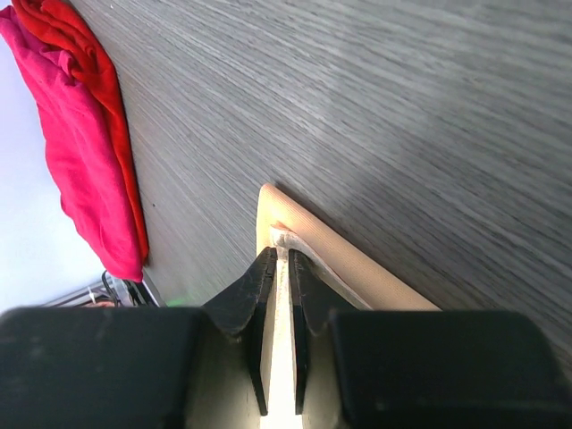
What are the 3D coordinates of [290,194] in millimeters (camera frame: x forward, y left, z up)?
(144, -1, 8)

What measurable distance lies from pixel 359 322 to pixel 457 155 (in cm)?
6.5

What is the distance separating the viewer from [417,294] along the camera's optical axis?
0.108 metres

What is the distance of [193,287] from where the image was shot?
12.00 inches

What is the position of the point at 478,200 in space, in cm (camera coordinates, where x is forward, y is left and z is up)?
(8.4, -4.6, 0.3)

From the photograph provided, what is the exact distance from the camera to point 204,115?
0.179 metres

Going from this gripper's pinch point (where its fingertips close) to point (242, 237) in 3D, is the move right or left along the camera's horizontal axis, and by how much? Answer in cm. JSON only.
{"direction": "left", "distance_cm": 2.2}

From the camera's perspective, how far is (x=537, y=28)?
2.53 inches

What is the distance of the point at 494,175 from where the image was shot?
79 mm

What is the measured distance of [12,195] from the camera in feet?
1.815

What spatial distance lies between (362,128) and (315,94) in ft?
0.070

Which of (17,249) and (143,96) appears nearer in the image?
(143,96)

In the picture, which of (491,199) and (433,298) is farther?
(433,298)

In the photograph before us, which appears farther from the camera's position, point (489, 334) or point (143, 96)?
point (143, 96)

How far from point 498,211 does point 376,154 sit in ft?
0.118

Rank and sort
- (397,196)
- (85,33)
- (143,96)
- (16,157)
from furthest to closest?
(16,157), (85,33), (143,96), (397,196)

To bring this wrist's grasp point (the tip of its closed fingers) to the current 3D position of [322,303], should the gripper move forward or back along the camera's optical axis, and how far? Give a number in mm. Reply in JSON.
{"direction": "back", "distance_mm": 64}

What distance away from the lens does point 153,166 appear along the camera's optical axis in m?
0.275

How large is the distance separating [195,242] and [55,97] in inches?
6.82

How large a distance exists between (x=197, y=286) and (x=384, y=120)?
0.238m

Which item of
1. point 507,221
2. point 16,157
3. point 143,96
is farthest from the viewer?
point 16,157

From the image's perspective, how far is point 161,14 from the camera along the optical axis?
0.583 ft

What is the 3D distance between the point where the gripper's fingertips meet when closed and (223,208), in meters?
0.064

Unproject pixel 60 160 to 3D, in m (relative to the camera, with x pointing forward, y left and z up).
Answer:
(0.422, 0.276, 0.065)

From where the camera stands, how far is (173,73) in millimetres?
190

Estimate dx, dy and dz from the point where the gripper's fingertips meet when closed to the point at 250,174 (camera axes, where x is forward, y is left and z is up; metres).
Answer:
(0.014, 0.014, 0.036)

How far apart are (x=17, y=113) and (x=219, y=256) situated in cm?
45.0
